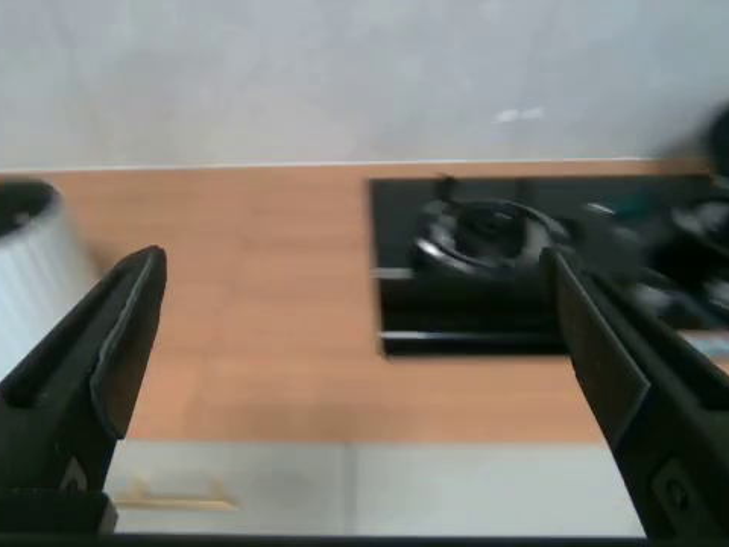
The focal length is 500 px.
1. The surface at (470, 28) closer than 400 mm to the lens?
no
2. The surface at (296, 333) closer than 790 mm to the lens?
yes
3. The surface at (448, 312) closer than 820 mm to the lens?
yes
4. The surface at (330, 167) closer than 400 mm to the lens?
no
